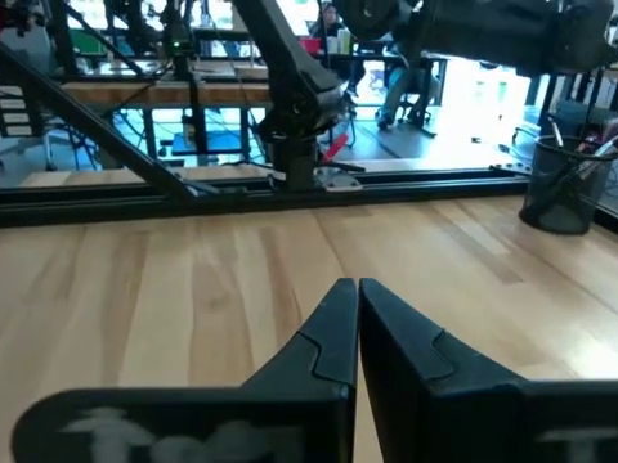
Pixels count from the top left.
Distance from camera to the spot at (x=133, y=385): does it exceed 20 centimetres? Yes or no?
Yes.
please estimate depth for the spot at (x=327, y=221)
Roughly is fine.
50 centimetres.
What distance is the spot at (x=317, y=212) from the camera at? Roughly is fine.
52 centimetres.
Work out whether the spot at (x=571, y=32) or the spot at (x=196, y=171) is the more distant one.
The spot at (x=196, y=171).
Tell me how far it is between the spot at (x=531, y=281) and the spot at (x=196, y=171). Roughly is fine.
46 centimetres.
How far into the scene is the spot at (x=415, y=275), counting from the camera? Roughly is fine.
39 centimetres.
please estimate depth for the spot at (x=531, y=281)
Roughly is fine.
39 centimetres.
